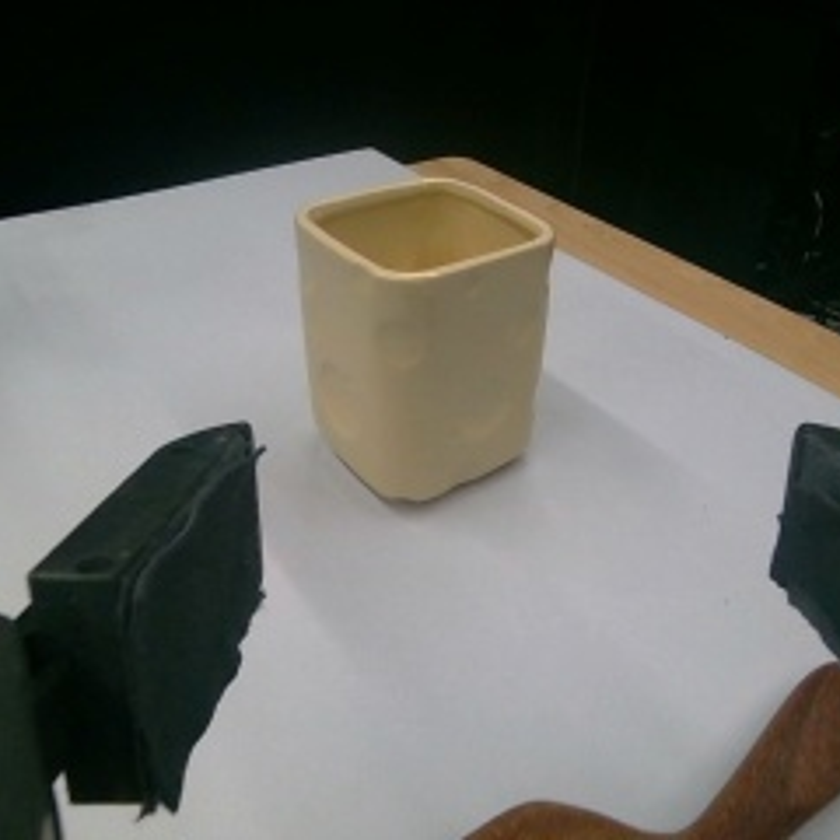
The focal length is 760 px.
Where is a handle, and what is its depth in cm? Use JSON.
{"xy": [768, 771], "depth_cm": 20.8}
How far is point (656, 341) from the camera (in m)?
0.442
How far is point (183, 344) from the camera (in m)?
0.421
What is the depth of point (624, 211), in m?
1.733
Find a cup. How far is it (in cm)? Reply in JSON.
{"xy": [425, 344], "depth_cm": 27.3}
